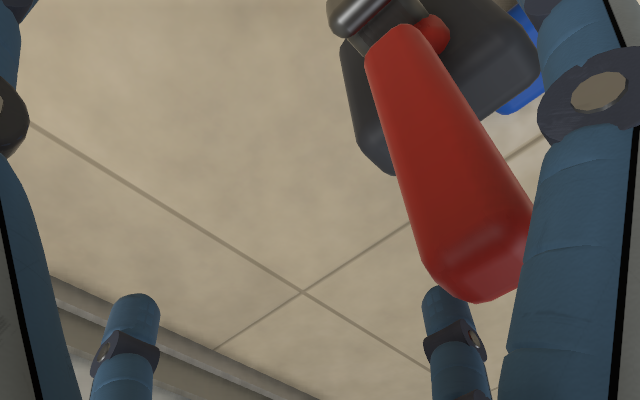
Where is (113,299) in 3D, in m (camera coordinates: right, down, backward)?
(-0.370, 0.178, -0.787)

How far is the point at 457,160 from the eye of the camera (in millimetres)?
134

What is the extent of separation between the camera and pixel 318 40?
1.660 feet

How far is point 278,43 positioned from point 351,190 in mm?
239

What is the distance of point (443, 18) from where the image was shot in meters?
0.289

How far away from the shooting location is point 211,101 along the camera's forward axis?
21.61 inches

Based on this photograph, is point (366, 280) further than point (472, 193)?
Yes

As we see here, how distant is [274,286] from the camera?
783mm

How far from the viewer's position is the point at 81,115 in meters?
0.554

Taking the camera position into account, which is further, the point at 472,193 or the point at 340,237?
the point at 340,237

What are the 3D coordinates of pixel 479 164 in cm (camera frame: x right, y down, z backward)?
(4.7, -1.0, -12.8)

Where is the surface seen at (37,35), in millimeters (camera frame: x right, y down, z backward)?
(-314, -183, -489)

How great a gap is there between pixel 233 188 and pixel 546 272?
60.6 centimetres

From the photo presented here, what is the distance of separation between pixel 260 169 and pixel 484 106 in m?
0.398

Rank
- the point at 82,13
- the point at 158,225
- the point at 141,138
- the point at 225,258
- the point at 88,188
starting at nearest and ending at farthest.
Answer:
the point at 82,13 → the point at 141,138 → the point at 88,188 → the point at 158,225 → the point at 225,258

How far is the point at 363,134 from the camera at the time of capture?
0.934 ft

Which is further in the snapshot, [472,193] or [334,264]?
[334,264]

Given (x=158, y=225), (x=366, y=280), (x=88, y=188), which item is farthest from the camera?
(x=366, y=280)

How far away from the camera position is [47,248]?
69.9 cm

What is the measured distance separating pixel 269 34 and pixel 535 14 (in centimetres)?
45.3

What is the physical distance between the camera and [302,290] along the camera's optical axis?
0.794 m

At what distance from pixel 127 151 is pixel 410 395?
866mm

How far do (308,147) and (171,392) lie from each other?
21.94 inches
